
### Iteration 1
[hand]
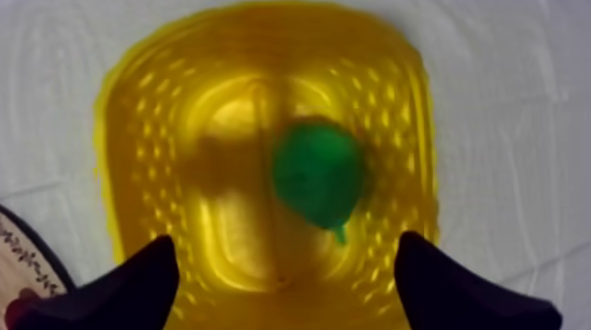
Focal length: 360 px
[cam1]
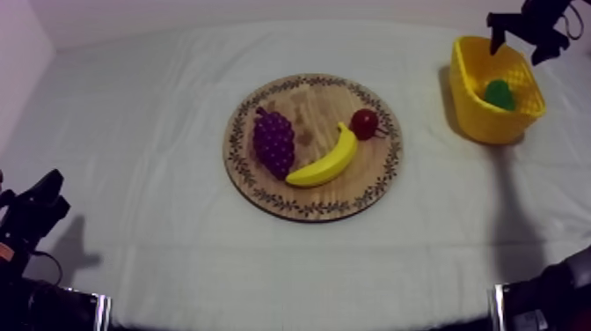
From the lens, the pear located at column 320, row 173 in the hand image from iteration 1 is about 25.6 centimeters away.

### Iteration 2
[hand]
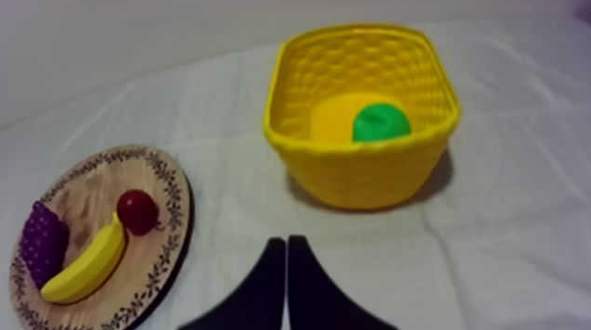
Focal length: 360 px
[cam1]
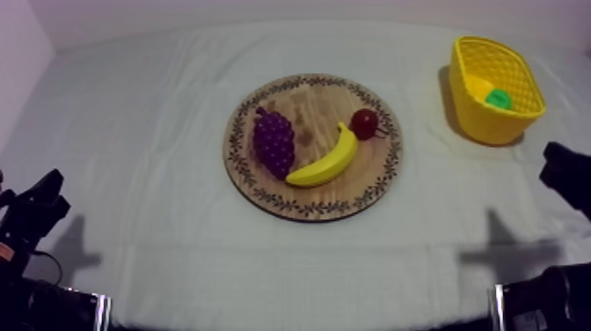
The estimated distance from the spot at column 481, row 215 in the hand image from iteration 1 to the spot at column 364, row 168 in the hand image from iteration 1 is 13.3 centimeters.
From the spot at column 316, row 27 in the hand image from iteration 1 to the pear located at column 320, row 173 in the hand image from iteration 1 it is 10.4 centimeters.
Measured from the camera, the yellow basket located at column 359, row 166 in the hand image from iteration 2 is 29.9 centimeters away.
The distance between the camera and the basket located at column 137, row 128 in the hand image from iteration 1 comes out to 20.3 centimeters.
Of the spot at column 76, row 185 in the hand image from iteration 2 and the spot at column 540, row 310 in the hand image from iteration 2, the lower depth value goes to the spot at column 540, row 310 in the hand image from iteration 2.
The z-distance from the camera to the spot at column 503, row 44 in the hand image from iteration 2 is 52.8 centimeters.
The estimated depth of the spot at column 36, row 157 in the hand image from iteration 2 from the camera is 56.7 centimeters.
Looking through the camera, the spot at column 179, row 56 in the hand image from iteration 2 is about 64.5 centimeters away.
